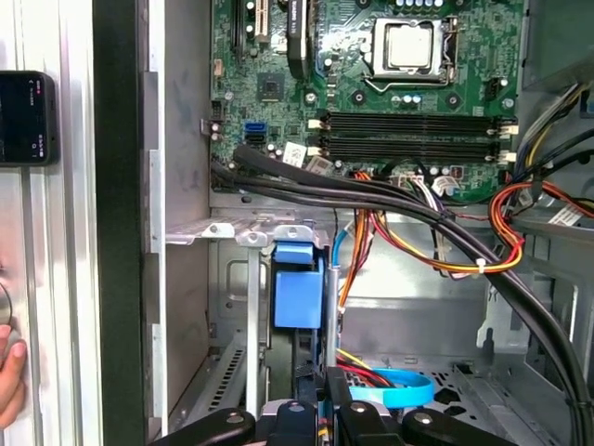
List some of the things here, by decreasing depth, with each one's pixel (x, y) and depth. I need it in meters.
1. black smartphone: [28, 100]; 0.312 m
2. black RAM module: [337, 123]; 0.293 m
3. green motherboard: [379, 59]; 0.290 m
4. black cable bundle: [560, 150]; 0.279 m
5. black cable bundle: [307, 189]; 0.234 m
6. blue plastic ring: [419, 389]; 0.183 m
7. blue plastic latch: [298, 297]; 0.170 m
8. blue plastic latch: [285, 252]; 0.163 m
9. open metal computer case: [140, 289]; 0.157 m

